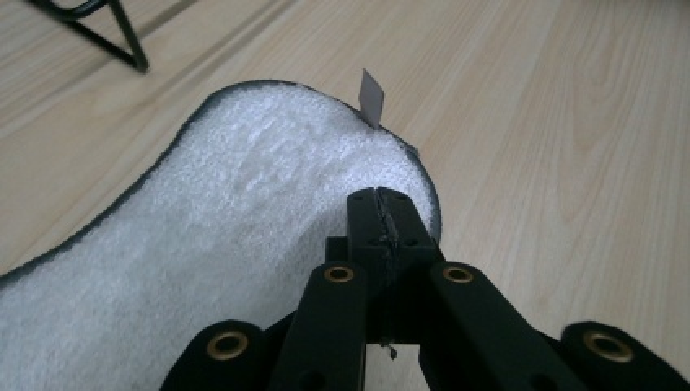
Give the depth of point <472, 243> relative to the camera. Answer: ~5.4 inches
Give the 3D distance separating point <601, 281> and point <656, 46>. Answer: ~7.0 inches
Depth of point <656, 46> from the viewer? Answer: ~8.7 inches
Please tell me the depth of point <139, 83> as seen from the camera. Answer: ~5.6 inches
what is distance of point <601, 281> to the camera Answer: ~5.6 inches
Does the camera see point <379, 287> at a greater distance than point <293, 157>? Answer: no
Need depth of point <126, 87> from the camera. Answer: ~5.5 inches
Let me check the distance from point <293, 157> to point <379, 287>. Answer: ~2.9 inches
